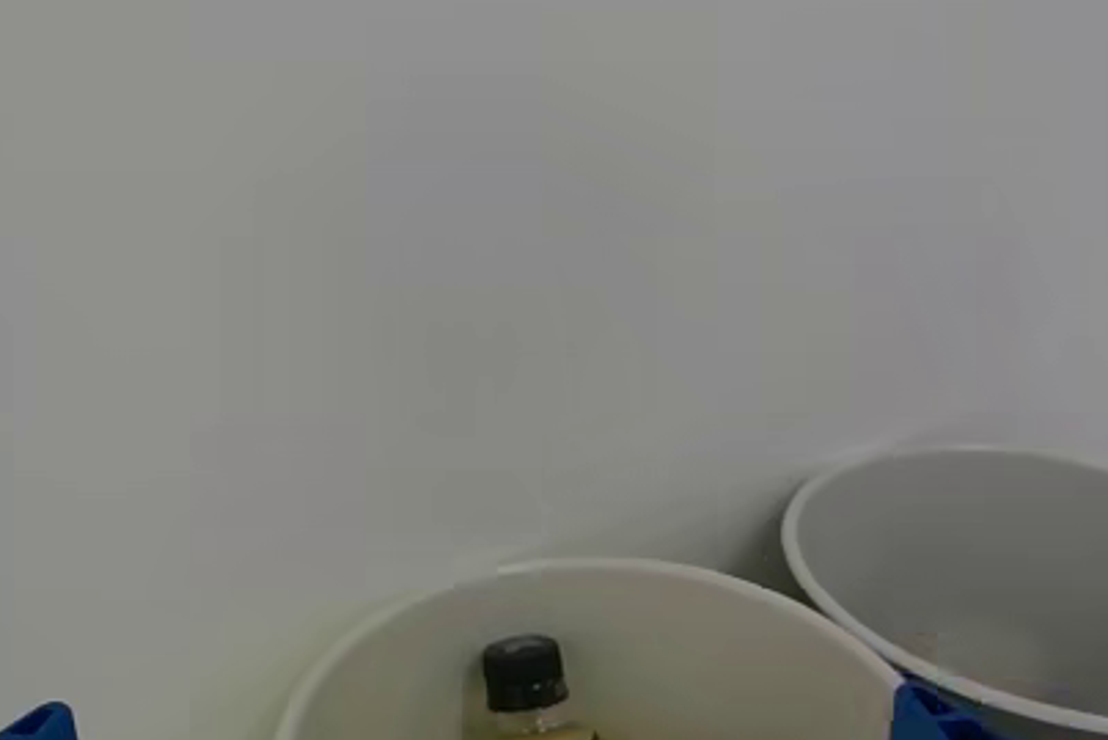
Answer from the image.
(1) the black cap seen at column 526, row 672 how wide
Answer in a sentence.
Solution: The real-world width of the black cap seen at column 526, row 672 is close to 0.030 m.
